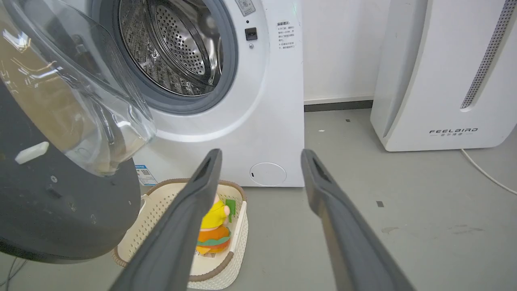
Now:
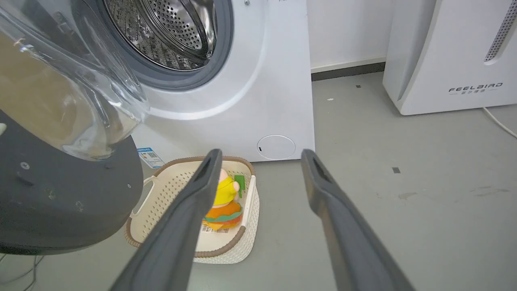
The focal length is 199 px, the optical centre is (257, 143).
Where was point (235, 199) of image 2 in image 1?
[224, 224]
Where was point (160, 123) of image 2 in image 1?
[158, 142]
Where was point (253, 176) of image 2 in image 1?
[244, 201]
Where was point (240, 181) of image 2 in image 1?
[231, 205]
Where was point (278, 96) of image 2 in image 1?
[274, 127]
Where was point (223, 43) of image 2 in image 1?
[227, 77]
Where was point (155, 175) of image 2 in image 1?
[147, 194]
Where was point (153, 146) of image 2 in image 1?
[147, 164]
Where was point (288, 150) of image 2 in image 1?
[280, 178]
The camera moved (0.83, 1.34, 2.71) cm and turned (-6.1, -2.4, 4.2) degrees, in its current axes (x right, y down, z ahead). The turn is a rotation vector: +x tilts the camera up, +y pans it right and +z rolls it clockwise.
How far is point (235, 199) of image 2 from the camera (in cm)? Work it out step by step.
Same point in image 1: (224, 224)
Lens distortion: small
With the camera's turn undone = (224, 224) rotated by (6.1, 2.4, -4.2) degrees = (239, 202)
Disparity in x = 239 - 235 = 4 px, too small to triangulate
Estimated depth: about 51.9 cm
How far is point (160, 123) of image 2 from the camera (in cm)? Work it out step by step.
Same point in image 1: (158, 142)
Lens distortion: small
With the camera's turn undone = (158, 142) rotated by (6.1, 2.4, -4.2) degrees = (167, 128)
Disparity in x = 167 - 160 = 7 px, too small to triangulate
Estimated depth: about 56.7 cm
